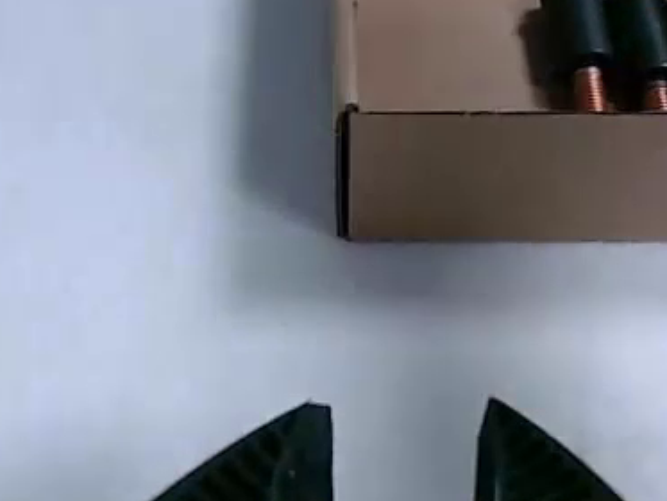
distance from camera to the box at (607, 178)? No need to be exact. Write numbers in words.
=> Twenty-one centimetres
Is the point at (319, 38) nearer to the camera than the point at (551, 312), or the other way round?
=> The point at (551, 312)
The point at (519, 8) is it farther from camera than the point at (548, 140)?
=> Yes
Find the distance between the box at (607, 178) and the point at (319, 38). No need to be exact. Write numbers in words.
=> Twelve centimetres
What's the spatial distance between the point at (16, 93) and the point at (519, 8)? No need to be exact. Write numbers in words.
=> Eighteen centimetres
